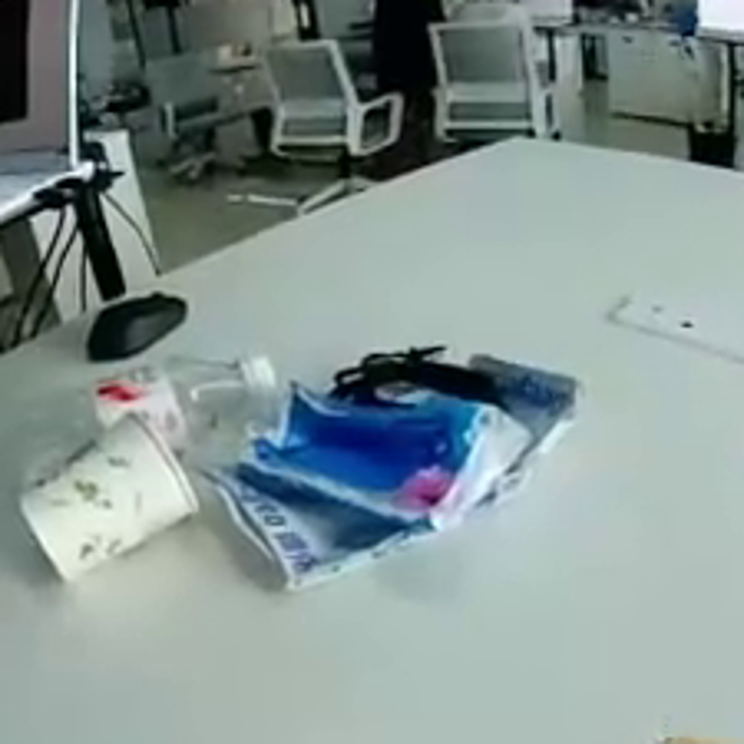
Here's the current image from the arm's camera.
Does the left side of the frame lie nearer to the paper cup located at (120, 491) than the right side does?
yes
If you moved straight from the lens to each object at the same pace, which trip, to the paper cup or the black mouse, would be slower?
the black mouse
If you moved straight from the lens to each object at the same pace, which trip, to the black mouse or the paper cup, would be quicker?
the paper cup
